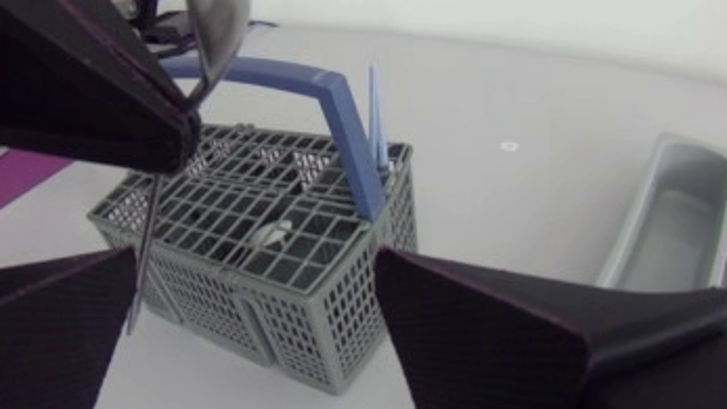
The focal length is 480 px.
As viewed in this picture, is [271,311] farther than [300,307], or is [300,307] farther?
[271,311]

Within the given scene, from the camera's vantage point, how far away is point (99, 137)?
86 millimetres

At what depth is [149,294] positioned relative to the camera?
374mm

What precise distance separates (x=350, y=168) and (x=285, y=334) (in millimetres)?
114

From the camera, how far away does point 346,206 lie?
292 millimetres

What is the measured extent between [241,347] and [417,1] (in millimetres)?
680

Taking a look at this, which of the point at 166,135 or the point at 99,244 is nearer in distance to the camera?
the point at 166,135

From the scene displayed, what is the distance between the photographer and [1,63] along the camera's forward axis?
0.083m

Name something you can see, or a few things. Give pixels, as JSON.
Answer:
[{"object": "organizer", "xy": [700, 235]}]

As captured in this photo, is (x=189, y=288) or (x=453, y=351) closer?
(x=453, y=351)

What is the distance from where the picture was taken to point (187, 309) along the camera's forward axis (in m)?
0.350

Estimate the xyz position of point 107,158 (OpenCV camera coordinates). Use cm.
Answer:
(-5.2, -0.9, 8.7)

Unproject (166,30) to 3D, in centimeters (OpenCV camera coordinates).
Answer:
(-49.3, -44.0, 107.8)

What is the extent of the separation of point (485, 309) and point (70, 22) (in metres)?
0.102

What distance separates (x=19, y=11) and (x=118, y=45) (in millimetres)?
25

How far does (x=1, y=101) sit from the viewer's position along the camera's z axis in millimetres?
86

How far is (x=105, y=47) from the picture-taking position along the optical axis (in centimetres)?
8.6

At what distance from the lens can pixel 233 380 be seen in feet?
1.127
